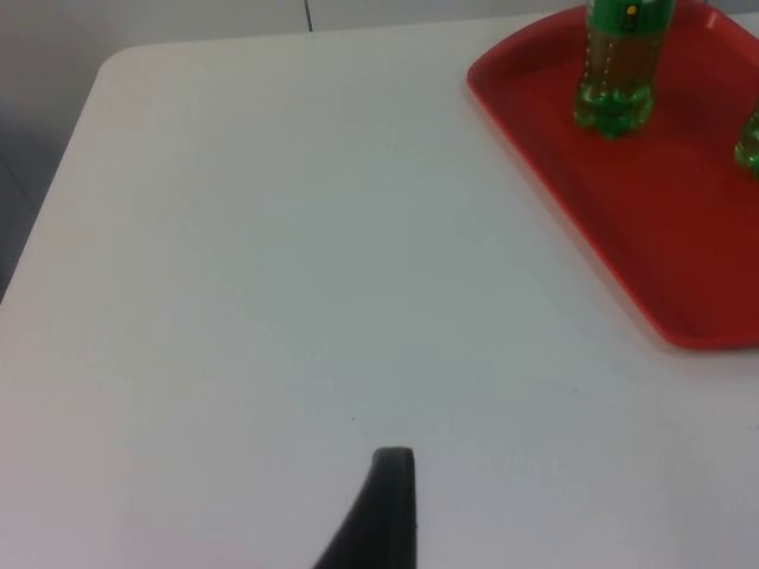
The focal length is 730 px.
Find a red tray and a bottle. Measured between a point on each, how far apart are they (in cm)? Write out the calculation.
Red tray: at (659, 198), depth: about 54.9 cm
Bottle: at (625, 29), depth: about 52.0 cm
Gap across the image: about 12.1 cm
Depth gap = 54.9 - 52.0 = 2.9 cm
Straight-line distance = sqrt(gap across the image^2 + depth gap^2) = sqrt(12.1^2 + 2.9^2) = 12.4 cm
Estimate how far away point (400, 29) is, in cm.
73.5
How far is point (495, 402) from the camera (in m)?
0.448
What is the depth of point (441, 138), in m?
0.618
